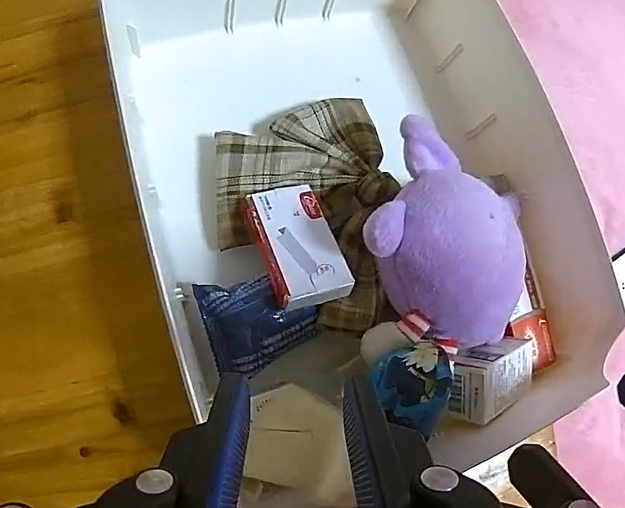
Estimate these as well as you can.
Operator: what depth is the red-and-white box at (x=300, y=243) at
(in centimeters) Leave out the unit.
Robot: 24.7
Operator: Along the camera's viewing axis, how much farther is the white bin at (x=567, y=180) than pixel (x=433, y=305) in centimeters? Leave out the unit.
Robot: 4.4
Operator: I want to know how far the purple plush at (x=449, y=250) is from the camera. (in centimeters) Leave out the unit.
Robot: 21.7
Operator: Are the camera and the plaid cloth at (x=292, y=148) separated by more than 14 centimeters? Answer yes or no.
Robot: Yes.
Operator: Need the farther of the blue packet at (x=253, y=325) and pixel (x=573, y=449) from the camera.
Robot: pixel (x=573, y=449)
